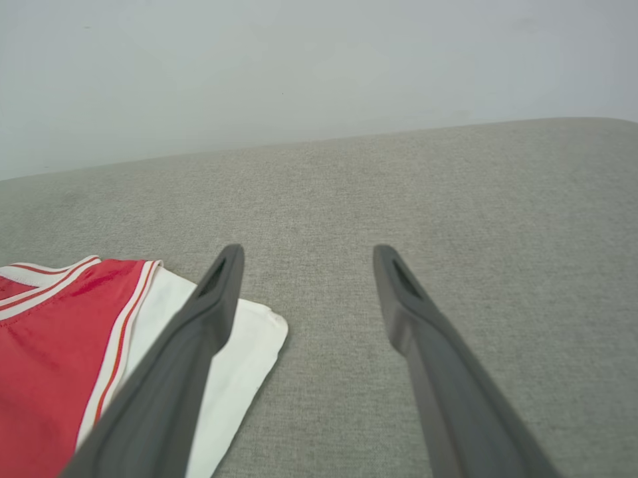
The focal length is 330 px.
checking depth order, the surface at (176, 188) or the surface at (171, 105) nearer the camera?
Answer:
The surface at (176, 188) is closest.
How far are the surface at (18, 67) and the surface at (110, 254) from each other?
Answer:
Just about 0.502 meters.
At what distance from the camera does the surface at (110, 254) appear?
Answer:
Roughly 0.288 meters from the viewpoint.
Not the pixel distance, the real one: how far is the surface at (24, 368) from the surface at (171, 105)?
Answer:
The distance is about 0.475 meters.
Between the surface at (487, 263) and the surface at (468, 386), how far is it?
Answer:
They're about 0.191 meters apart.
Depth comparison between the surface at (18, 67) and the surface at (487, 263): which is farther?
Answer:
I'd go with the surface at (18, 67).
